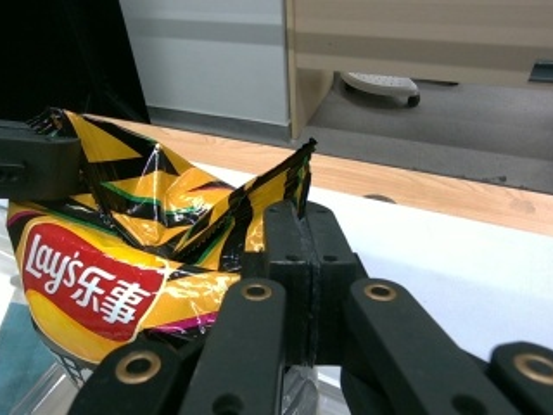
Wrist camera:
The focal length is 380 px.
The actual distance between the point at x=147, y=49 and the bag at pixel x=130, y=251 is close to 169.4 centimetres.
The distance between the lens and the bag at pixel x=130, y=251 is 13.2 centimetres.
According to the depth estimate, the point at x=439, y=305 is 30.4 centimetres from the camera.
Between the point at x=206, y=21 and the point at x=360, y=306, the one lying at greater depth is the point at x=206, y=21.
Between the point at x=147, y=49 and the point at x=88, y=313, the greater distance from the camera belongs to the point at x=147, y=49.
